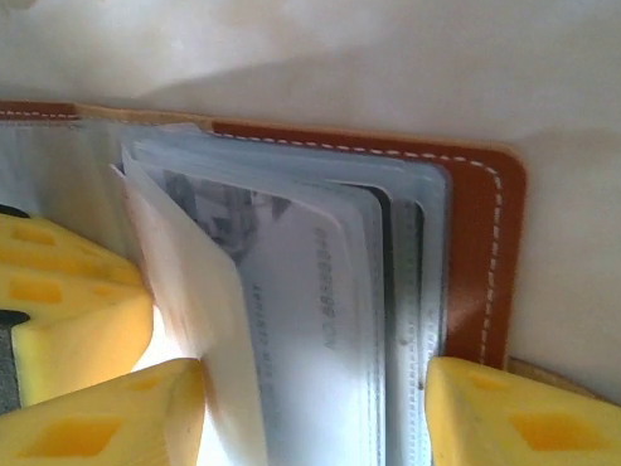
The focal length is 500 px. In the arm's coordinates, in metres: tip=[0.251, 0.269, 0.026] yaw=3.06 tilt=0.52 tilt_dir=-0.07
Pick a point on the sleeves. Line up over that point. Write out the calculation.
Sleeves: at (325, 265)
Spot straight below the gripper: (322, 373)
Gap right in the image ≈ 0.001 m
Gap up in the image ≈ 0.025 m
Image right, in the arm's axes = (cos(yaw), sin(yaw)) = (cos(3.06), sin(3.06)) = (-0.997, 0.082)
Image up, in the arm's axes = (-sin(yaw), cos(yaw)) = (-0.082, -0.997)
Move = gap right × image right + gap up × image up = 0.001 × (-0.997, 0.082) + 0.025 × (-0.082, -0.997) = (-0.003, -0.025) m
New position = tip + move = (0.251, 0.269) + (-0.003, -0.025) = (0.248, 0.244) m
Length of the move = √((-0.003)² + (-0.025)²) = 0.025 m
Lined up to begin with (within 0.02 m)? 0.025 ≥ 0.02, so no
